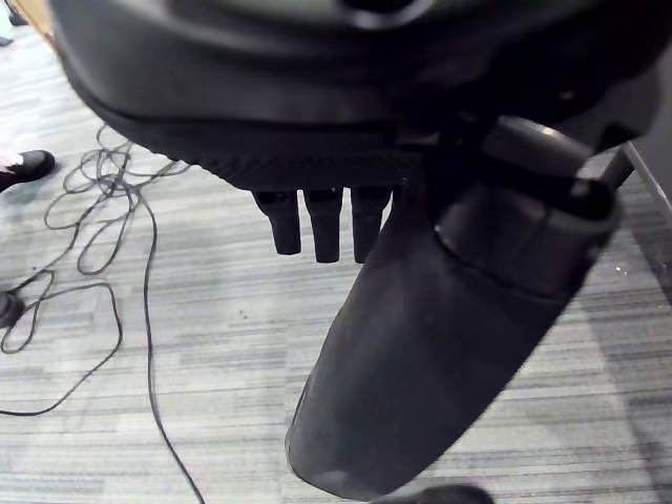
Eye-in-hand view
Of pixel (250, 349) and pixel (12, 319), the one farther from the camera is pixel (12, 319).
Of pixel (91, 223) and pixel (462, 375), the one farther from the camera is pixel (91, 223).
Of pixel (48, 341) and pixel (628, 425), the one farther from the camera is pixel (48, 341).
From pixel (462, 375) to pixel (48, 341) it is 101.1 centimeters.
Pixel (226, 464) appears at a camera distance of 58.5 centimeters.
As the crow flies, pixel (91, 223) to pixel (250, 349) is 63.6 centimeters.
